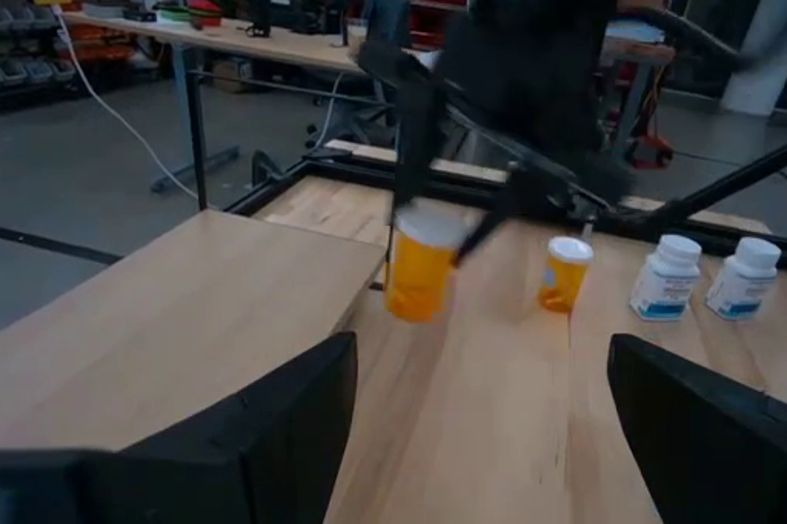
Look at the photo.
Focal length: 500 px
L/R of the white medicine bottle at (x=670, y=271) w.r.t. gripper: Right
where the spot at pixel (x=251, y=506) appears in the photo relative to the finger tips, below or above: Below
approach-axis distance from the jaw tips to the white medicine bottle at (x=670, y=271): 369 millimetres
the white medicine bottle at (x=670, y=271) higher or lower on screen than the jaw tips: Higher
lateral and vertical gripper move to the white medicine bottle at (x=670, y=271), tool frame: 210 millimetres right, then 110 millimetres down
